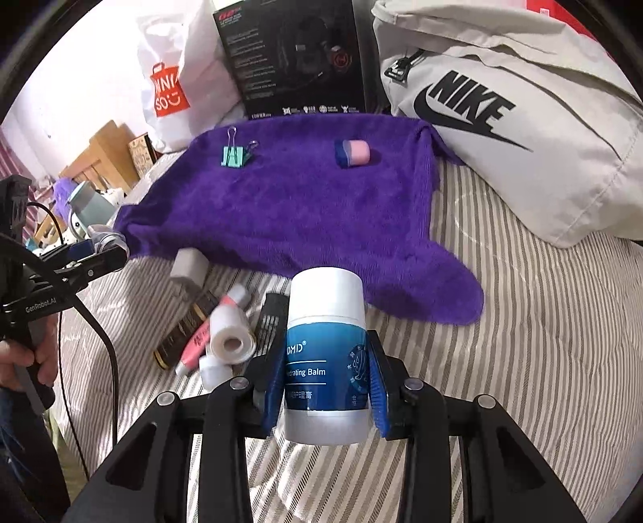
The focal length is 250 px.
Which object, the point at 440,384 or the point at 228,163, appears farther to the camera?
the point at 228,163

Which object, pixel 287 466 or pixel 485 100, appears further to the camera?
pixel 485 100

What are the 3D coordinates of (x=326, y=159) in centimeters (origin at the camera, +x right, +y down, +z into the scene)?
(0.0, -12.8, 25.9)

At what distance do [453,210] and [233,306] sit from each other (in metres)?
0.202

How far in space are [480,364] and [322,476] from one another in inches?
4.81

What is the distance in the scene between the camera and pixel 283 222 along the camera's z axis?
0.218 meters

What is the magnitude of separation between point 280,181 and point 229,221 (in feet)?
0.231

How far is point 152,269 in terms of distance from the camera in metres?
0.229

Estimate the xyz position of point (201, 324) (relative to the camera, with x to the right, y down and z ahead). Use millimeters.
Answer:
(-98, 40, 173)

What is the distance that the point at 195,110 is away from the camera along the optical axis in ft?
0.994

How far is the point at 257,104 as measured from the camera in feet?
1.098

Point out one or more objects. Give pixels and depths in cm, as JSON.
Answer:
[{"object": "upright blue-and-white balm tub", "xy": [326, 362], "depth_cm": 8.4}, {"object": "white tape roll", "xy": [231, 336], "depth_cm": 14.4}, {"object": "dark slim bottle", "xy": [187, 326], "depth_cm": 17.3}]

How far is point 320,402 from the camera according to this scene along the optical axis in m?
0.077

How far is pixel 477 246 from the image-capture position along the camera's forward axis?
0.582 feet

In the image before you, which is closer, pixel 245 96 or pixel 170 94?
pixel 170 94

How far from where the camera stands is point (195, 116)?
0.314 m

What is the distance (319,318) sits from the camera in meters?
0.093

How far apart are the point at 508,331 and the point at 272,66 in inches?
16.77
